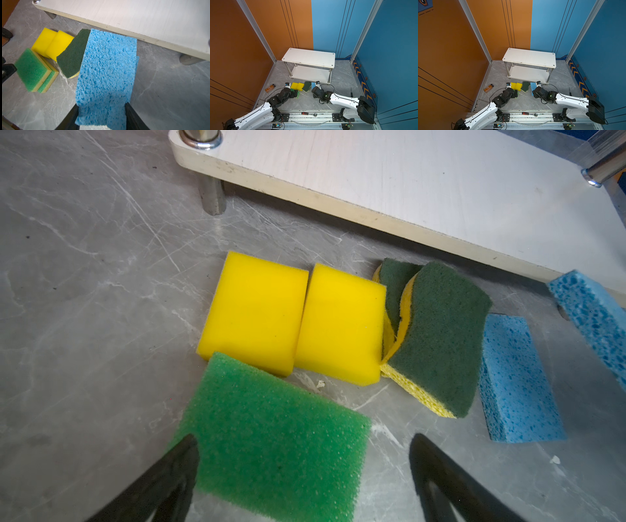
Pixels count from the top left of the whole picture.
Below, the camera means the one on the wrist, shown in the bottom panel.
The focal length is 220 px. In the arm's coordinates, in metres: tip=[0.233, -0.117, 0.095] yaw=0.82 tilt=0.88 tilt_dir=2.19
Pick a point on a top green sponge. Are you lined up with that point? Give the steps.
Top green sponge: at (271, 436)
Where the gripper would land if it went straight down: (286, 440)
Error right in the picture ≈ -0.009 m
Error up in the picture ≈ 0.002 m
Picture right, in the arm's axes = (cos(yaw), sin(yaw)) = (cos(0.82), sin(0.82)) = (0.682, 0.731)
Picture up, in the arm's axes = (-sin(yaw), cos(yaw)) = (-0.731, 0.682)
Move = error right * picture right + error up * picture up = -0.009 * (0.682, 0.731) + 0.002 * (-0.731, 0.682) = (-0.008, -0.005) m
Goal = tip + move = (0.233, -0.117) + (-0.008, -0.005) = (0.225, -0.122) m
Distance to move = sqrt((-0.008)^2 + (-0.005)^2) = 0.009 m
Lined up (within 0.02 m)? 0.009 < 0.02, so yes
